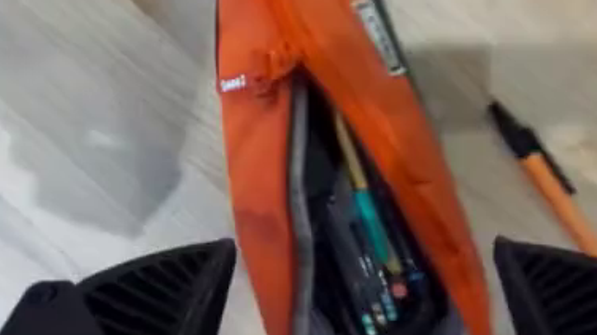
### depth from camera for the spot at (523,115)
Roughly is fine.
30 cm, roughly.

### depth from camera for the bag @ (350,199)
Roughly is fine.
28 cm, roughly.

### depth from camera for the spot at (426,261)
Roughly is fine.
28 cm, roughly.

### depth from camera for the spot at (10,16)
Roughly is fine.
34 cm, roughly.

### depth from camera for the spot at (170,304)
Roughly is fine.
15 cm, roughly.

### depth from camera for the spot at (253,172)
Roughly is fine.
25 cm, roughly.

